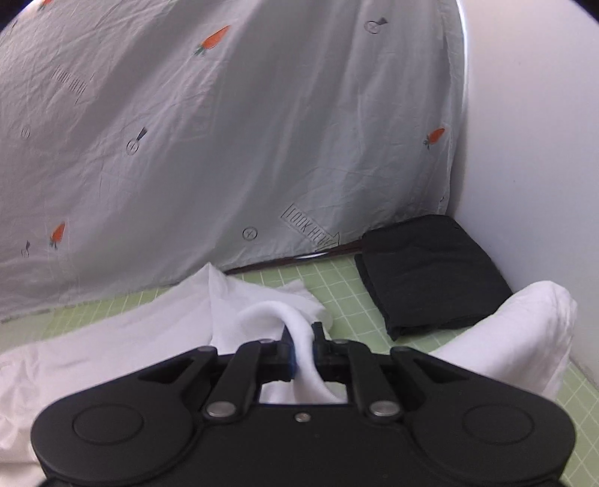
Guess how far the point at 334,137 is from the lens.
0.470 m
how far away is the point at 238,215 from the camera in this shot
0.510 m
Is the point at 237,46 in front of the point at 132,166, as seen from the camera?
yes
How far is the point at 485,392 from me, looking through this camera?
0.054 m
